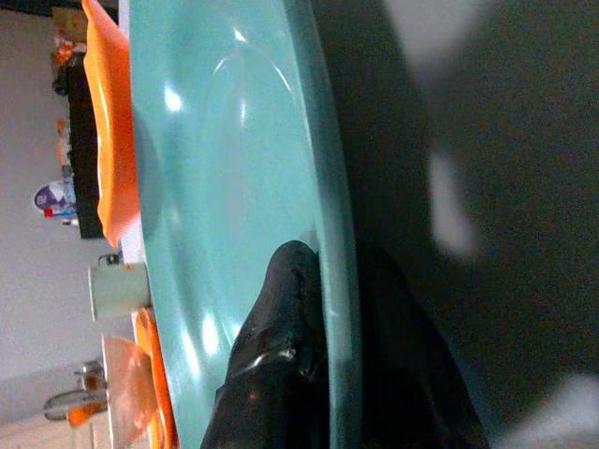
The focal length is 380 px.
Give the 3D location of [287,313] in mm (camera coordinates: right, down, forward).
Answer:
(-2, 16, 64)

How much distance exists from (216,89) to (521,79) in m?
0.104

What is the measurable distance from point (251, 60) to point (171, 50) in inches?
2.45

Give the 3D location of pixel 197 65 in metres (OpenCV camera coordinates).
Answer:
(-0.040, -0.062, 0.149)

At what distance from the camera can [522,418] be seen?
7.6 centimetres

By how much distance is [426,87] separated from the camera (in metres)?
0.087

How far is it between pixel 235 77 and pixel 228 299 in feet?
0.304

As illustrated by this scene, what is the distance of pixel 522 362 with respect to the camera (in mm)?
75

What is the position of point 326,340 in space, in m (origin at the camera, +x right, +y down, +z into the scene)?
(0.004, 0.020, 0.064)

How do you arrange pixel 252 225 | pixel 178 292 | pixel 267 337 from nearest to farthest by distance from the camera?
pixel 267 337
pixel 252 225
pixel 178 292

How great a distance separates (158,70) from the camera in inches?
6.89

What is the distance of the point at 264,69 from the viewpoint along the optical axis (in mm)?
108

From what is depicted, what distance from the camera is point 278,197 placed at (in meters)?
0.119

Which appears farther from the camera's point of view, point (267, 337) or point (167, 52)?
point (167, 52)

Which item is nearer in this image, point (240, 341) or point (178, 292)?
point (240, 341)

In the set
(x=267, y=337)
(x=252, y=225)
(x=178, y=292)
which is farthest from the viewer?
(x=178, y=292)

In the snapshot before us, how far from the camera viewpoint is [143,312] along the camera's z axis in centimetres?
51.8

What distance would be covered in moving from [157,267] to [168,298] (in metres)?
0.025

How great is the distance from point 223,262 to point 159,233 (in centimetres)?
6.6

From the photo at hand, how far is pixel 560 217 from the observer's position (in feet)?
0.223

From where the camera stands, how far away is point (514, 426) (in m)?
0.077

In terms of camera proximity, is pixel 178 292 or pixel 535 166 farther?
pixel 178 292

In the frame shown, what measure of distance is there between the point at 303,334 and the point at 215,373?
0.453ft
